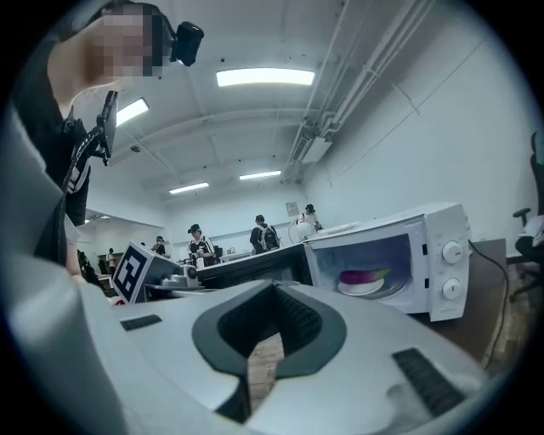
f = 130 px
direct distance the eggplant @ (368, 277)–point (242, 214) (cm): 434.3
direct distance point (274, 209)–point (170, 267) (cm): 456.9
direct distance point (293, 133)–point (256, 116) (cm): 106.7
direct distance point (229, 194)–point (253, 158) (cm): 165.8
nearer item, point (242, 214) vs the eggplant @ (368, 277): eggplant @ (368, 277)
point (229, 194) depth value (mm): 4490
